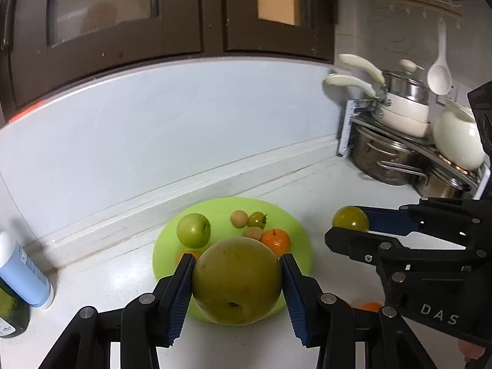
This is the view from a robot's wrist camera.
What is the depth value of the pot rack @ [358, 109]?
A. 312 millimetres
B. 461 millimetres
B. 461 millimetres
What is the depth value of the lime green plate @ [217, 210]?
A. 784 millimetres
B. 1705 millimetres
C. 3711 millimetres
D. 360 millimetres
D. 360 millimetres
What is the depth value of the green apple @ [194, 227]?
A. 162 millimetres
B. 285 millimetres
B. 285 millimetres
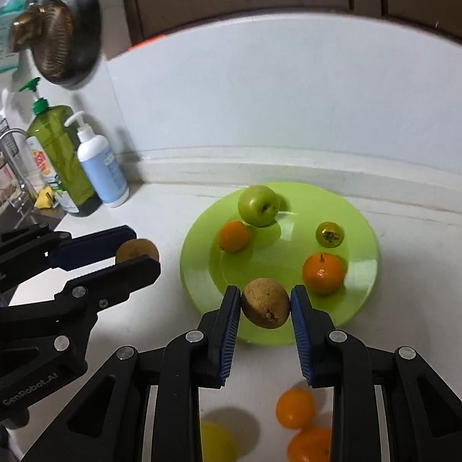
What is the depth value of the green plate @ [277, 251]?
A. 532 millimetres
B. 270 millimetres
B. 270 millimetres
What is the depth value of the small orange @ [294, 411]?
A. 136 millimetres
B. 26 millimetres
C. 79 millimetres
D. 46 millimetres
A. 136 millimetres
What is the depth value of the green apple @ [258, 201]?
A. 406 millimetres
B. 927 millimetres
C. 614 millimetres
D. 269 millimetres
D. 269 millimetres
